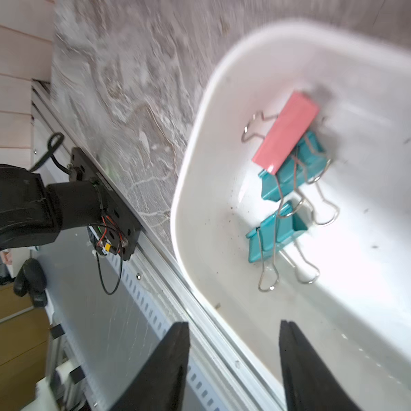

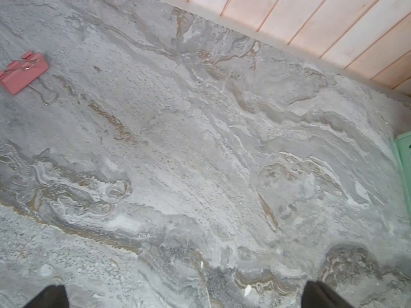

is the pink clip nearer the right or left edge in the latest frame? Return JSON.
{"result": "left"}

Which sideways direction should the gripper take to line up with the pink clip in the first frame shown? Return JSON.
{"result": "right"}

